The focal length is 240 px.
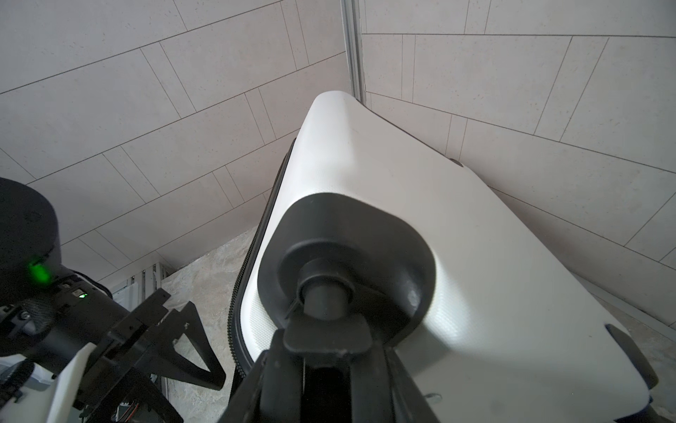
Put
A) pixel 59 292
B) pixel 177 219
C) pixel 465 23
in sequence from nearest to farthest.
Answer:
pixel 59 292
pixel 465 23
pixel 177 219

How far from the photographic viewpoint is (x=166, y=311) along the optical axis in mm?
225

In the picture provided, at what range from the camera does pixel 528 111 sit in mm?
390

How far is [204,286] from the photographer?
60.0cm

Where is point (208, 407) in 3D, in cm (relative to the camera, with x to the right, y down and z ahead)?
(-21.2, 30.3, 41.2)

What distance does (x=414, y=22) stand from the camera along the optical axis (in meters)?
0.48

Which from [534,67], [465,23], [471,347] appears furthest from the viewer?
[465,23]

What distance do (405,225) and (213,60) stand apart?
62.1cm

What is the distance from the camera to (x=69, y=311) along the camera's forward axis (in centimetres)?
19.2

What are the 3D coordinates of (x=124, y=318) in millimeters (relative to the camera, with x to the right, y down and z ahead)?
(-174, 76, 199)

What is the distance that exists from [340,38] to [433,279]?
0.71 metres

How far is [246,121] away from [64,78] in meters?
0.33

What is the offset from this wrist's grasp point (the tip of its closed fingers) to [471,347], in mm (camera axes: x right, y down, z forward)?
(67, 5, 17)

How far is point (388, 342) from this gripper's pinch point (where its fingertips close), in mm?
32

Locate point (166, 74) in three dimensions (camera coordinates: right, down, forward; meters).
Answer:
(-0.353, -0.294, 0.510)

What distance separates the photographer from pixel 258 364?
0.258ft

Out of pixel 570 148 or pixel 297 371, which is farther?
pixel 570 148

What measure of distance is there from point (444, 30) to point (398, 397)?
1.846 feet

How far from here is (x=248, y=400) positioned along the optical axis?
2.58 inches

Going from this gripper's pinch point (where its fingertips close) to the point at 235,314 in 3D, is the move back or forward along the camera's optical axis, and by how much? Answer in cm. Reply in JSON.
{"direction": "forward", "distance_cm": 2.5}

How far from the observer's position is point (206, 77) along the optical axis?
54.4 centimetres

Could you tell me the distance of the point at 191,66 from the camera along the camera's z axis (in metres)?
0.52

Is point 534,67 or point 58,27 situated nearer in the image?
point 534,67

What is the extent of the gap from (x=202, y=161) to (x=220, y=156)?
4.7 cm

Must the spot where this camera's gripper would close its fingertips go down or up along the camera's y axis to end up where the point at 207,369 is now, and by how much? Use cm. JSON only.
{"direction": "down", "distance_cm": 9.3}

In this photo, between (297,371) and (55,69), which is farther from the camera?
(55,69)

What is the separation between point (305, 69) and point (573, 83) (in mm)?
546
